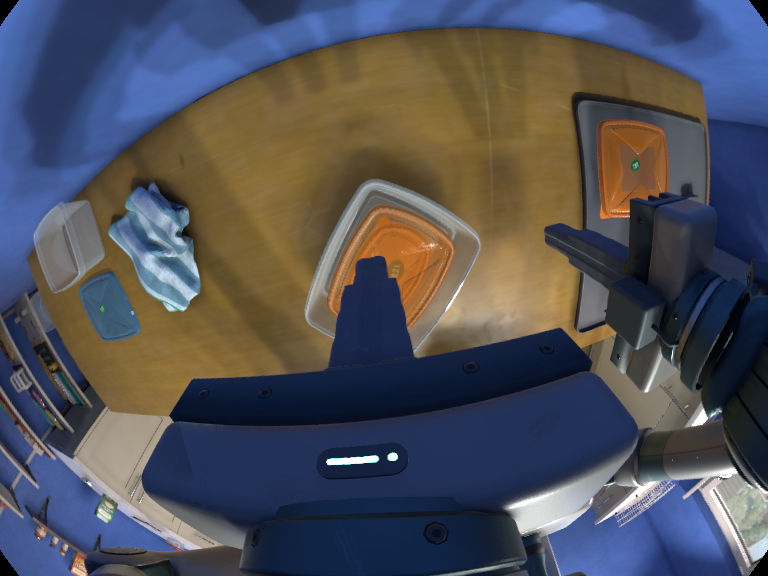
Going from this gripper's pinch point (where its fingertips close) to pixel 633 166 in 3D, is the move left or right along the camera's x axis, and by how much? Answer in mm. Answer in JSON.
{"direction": "right", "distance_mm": 396}

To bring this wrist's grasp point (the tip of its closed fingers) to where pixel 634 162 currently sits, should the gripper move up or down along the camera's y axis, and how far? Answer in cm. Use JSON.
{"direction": "up", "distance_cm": 18.3}

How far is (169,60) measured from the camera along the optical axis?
0.473 feet

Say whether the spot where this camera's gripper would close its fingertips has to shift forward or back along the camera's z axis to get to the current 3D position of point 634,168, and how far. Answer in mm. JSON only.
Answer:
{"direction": "forward", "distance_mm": 76}

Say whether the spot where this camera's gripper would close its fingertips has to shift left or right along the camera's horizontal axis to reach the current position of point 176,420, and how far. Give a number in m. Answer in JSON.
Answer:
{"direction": "left", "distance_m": 0.057}

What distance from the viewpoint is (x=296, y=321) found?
0.41 m

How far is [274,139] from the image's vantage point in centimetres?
29.6

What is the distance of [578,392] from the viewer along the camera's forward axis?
0.173 ft

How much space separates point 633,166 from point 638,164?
0.01m

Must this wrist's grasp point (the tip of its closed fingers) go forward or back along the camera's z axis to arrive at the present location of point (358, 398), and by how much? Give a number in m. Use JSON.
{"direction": "back", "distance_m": 0.140}

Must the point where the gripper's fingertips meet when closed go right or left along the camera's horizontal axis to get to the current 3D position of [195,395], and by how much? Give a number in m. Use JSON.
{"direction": "left", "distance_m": 0.053}

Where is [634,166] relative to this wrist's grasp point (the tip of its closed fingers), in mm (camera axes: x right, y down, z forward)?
(399, -178, 75)

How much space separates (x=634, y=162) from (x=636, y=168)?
0.036ft

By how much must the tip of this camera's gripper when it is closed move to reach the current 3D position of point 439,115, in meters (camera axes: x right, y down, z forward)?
(0.076, -0.198, 0.084)

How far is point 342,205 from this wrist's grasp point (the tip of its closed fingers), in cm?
16.4

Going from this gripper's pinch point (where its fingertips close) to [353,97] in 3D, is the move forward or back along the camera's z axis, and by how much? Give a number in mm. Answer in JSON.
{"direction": "forward", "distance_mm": 72}

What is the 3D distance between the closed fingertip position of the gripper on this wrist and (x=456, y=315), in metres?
0.24

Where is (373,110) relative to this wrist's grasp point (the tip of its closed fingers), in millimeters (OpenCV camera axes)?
(-4, -200, 80)

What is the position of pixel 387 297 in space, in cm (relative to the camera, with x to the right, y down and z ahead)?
(0.2, 0.5, 13.9)
